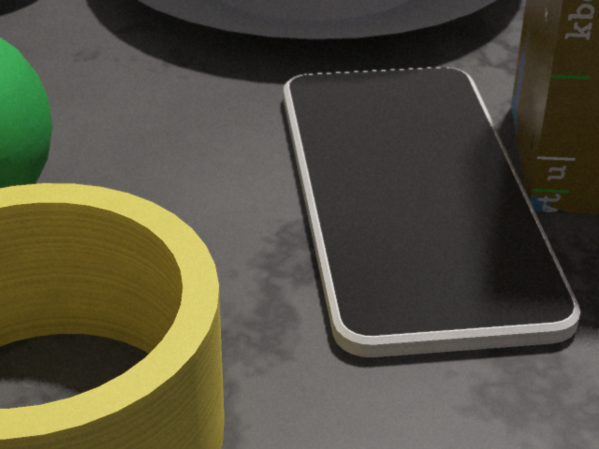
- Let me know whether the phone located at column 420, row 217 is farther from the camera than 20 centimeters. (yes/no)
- yes
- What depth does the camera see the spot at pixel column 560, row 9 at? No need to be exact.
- 35 centimeters
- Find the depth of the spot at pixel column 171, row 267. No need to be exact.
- 30 centimeters
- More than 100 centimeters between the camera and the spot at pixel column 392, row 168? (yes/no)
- no
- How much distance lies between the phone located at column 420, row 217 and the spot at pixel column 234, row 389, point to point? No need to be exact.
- 9 centimeters
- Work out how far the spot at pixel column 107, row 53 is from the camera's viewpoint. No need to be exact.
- 48 centimeters
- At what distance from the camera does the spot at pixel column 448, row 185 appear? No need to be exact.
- 39 centimeters
